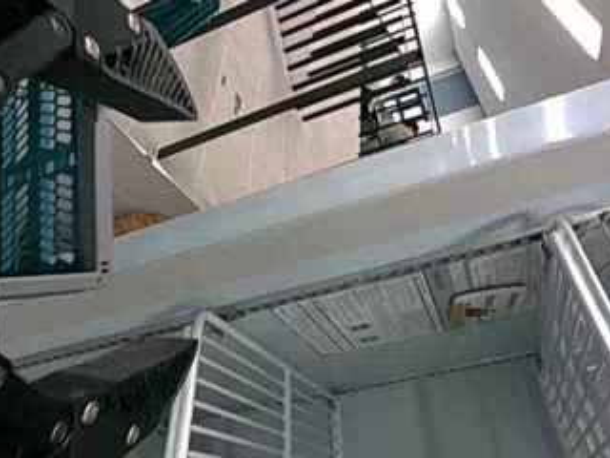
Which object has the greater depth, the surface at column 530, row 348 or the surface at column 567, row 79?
surface at column 567, row 79
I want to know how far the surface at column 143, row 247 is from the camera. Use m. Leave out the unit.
0.322
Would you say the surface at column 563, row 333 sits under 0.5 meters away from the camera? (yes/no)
yes
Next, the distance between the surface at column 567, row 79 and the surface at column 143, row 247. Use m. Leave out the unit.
3.750
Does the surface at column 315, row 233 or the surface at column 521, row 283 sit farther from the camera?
surface at column 521, row 283
